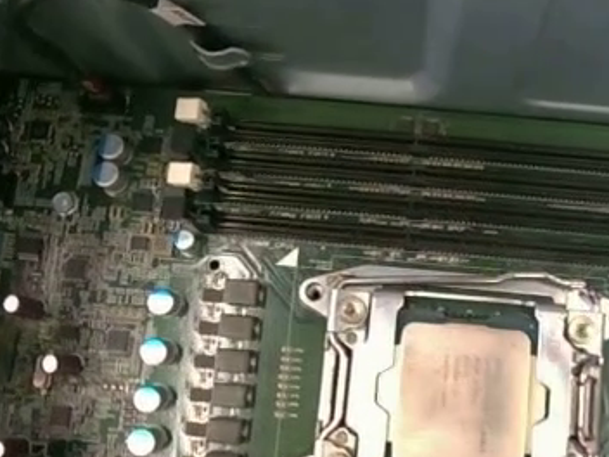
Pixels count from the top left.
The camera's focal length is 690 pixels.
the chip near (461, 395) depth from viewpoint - 19.3 cm
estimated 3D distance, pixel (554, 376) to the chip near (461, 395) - 2.8 cm
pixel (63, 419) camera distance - 21.3 cm
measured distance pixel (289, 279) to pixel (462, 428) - 6.9 cm
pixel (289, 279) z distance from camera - 21.5 cm
